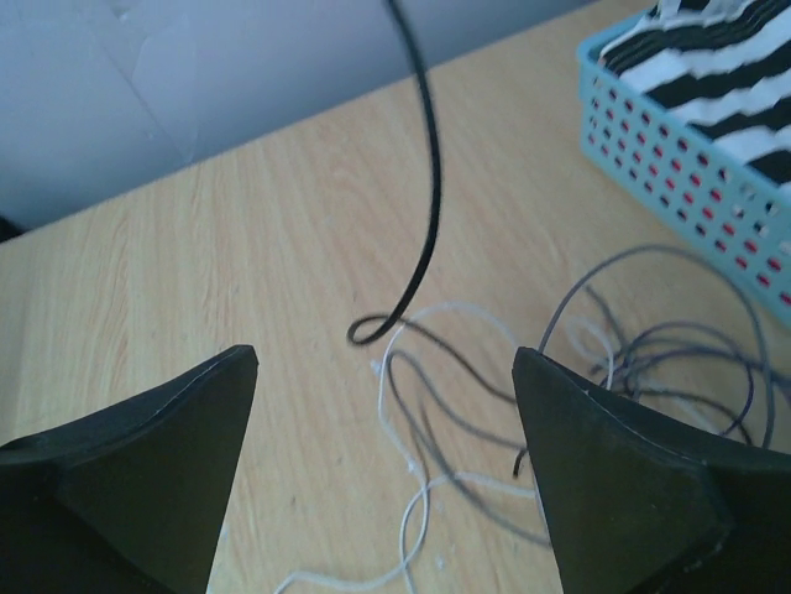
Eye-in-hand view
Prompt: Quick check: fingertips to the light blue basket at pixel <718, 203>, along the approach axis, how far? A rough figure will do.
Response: Roughly 13 cm ahead of the tips.

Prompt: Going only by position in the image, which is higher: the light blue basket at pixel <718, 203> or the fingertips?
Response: The light blue basket at pixel <718, 203> is higher in the image.

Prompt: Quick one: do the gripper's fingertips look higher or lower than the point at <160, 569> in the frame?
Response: The gripper's fingertips are higher in the frame.

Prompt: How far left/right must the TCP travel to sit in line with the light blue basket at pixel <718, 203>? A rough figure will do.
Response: Should be 18 cm right.

